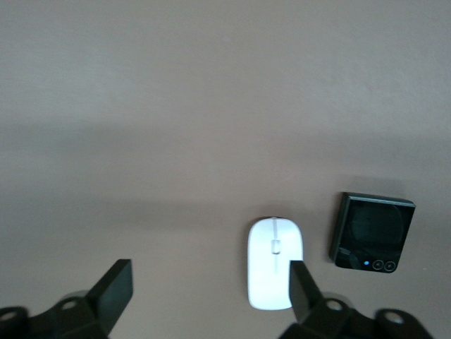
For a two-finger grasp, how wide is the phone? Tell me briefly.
For the phone, the width is 0.075 meters.
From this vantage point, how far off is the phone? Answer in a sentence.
In camera coordinates, the phone has a depth of 0.289 meters.
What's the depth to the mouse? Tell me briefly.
The mouse is at a depth of 0.287 meters.
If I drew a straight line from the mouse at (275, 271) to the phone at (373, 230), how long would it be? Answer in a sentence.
The vector from the mouse to the phone has a length of 0.113 meters.
